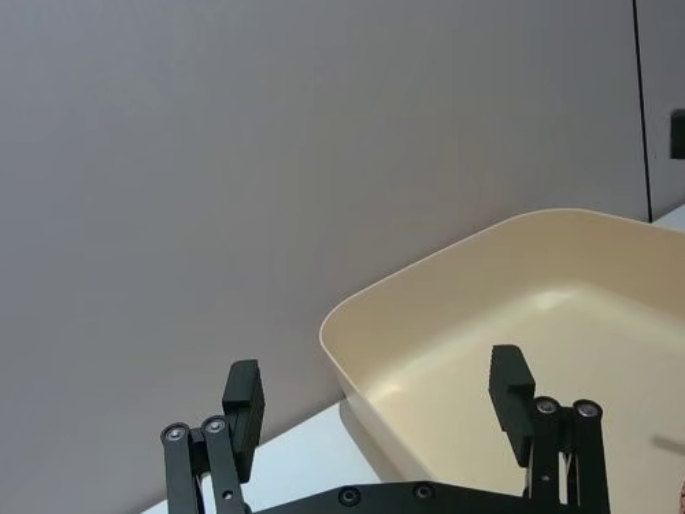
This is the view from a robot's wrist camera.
Question: What depth would a depth sensor at the camera report for pixel (274,324)?
Answer: Approx. 0.396 metres

Question: Determine the distance from pixel (395,399) to pixel (487,368).
Answer: Approx. 0.074 metres

Question: Does pixel (561,173) sit beyond the 1 metre mark from the camera? (yes/no)
Answer: No

Question: So how far away from us is pixel (395,399) in this picture?
Answer: Approx. 0.411 metres

